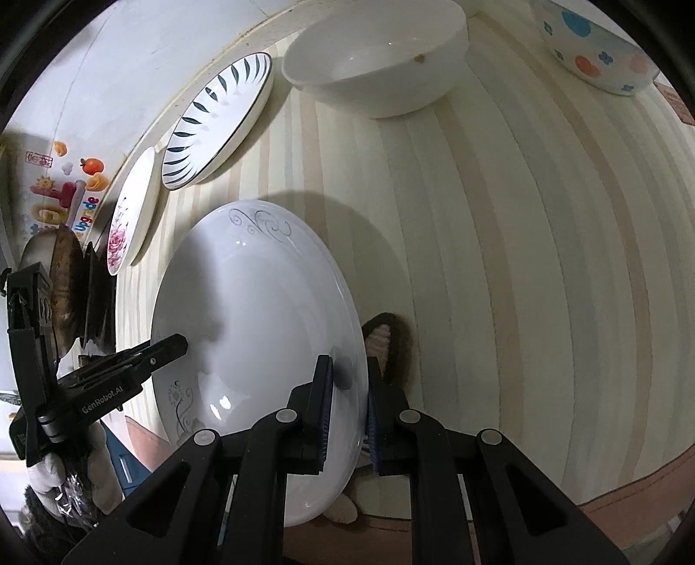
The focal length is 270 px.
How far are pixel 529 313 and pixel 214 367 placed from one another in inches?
8.00

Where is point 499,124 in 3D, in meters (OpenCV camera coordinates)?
(0.090, -0.101, 0.116)

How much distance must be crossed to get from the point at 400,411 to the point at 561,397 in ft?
0.30

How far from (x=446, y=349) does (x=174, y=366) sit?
199 mm

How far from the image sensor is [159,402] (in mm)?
165

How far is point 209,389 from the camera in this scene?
17.6cm

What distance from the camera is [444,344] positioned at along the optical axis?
0.12 meters

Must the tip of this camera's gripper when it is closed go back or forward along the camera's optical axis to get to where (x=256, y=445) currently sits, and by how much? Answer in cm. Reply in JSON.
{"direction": "back", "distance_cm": 6.8}

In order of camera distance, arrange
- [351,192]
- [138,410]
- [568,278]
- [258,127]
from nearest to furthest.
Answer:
[568,278], [351,192], [258,127], [138,410]

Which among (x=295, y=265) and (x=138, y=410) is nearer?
(x=295, y=265)

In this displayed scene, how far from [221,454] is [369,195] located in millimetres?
145

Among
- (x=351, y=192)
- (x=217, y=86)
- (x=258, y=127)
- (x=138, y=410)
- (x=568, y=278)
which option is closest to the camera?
(x=568, y=278)

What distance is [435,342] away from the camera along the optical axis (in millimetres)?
127

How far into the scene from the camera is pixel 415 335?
0.433 ft

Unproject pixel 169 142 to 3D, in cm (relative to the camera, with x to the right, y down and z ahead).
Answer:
(-23.2, -19.9, 24.8)

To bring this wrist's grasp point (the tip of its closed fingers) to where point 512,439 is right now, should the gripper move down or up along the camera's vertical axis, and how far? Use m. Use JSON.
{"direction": "down", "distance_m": 0.038}

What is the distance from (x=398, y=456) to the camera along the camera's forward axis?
6.4 cm

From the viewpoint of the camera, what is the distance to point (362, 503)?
0.440 ft

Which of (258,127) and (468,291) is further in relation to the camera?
(258,127)

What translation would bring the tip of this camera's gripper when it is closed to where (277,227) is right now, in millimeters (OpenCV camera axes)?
(-37, -71, 1)

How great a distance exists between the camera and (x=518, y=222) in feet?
0.37

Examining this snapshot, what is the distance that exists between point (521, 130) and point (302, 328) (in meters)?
0.17

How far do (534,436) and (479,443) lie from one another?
7.4 cm

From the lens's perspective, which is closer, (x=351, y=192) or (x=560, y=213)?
(x=560, y=213)

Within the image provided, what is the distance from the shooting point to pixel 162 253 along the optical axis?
25.8 cm

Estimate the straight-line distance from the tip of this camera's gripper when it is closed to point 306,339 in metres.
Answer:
0.03

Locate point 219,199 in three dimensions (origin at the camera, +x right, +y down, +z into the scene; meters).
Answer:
(-0.117, -0.086, 0.212)
